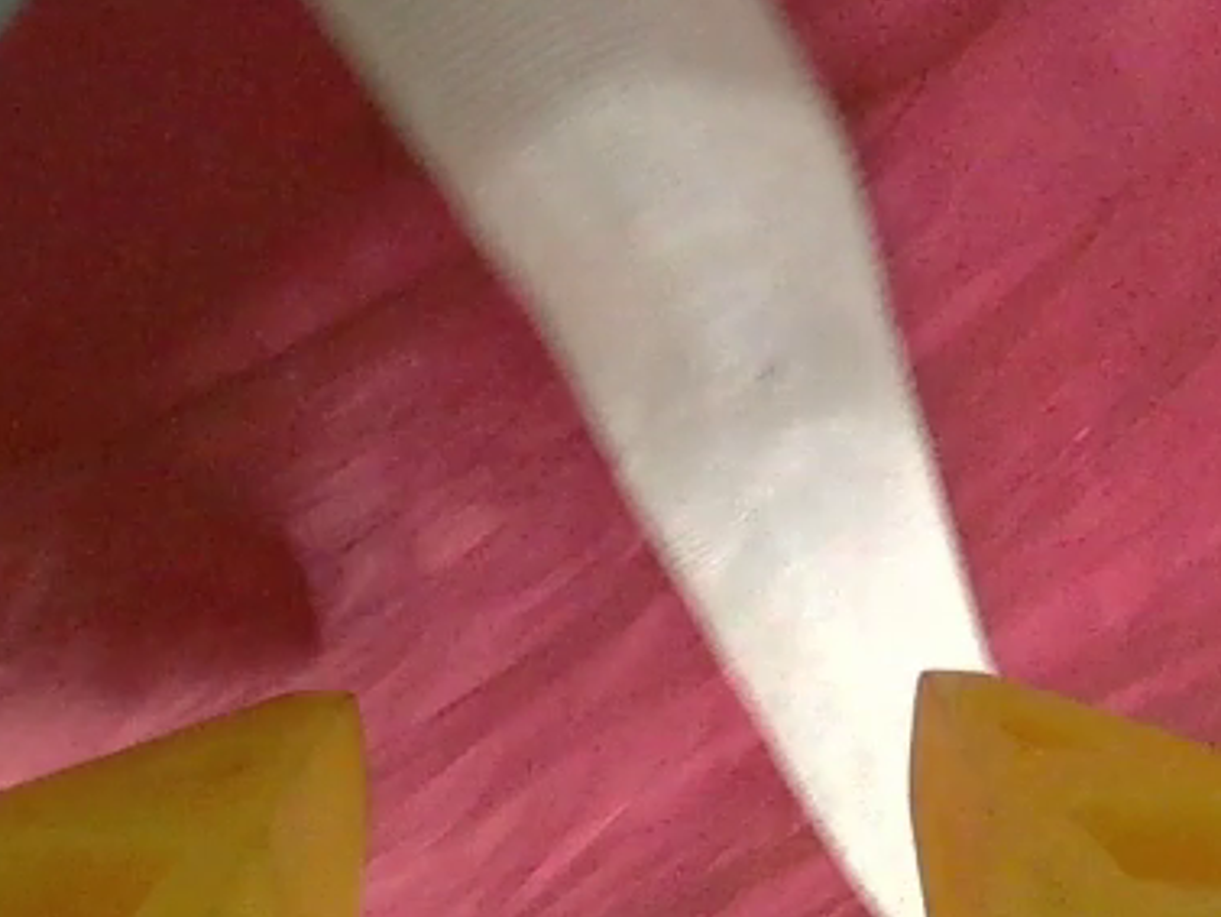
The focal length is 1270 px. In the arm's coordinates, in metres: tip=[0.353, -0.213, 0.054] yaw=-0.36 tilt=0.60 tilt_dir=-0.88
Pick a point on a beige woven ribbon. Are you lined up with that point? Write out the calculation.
Beige woven ribbon: at (594, 82)
Where the gripper would land if it went straight down: (509, 560)
Error right in the image ≈ 0.011 m
Error up in the image ≈ 0.041 m
Image right, in the arm's axes = (cos(yaw), sin(yaw)) = (cos(-0.36), sin(-0.36)) = (0.936, -0.352)
Image up, in the arm's axes = (-sin(yaw), cos(yaw)) = (0.352, 0.936)
Move = error right * image right + error up * image up = 0.011 * (0.936, -0.352) + 0.041 * (0.352, 0.936) = (0.025, 0.035) m
Goal = tip + move = (0.353, -0.213) + (0.025, 0.035) = (0.378, -0.178) m
Length of the move = sqrt(0.025^2 + 0.035^2) = 0.043 m
Lined up (within 0.02 m)? 0.043 >= 0.02, so no
